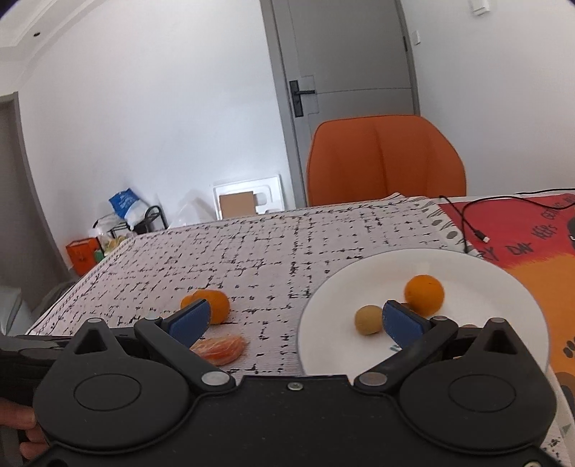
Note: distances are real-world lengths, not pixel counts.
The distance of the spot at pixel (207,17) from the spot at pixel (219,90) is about 56.0 centimetres.
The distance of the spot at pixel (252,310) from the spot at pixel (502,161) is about 102.7 centimetres.
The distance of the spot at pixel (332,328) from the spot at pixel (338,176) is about 53.5 centimetres.
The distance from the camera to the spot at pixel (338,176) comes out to 68.7 centimetres.
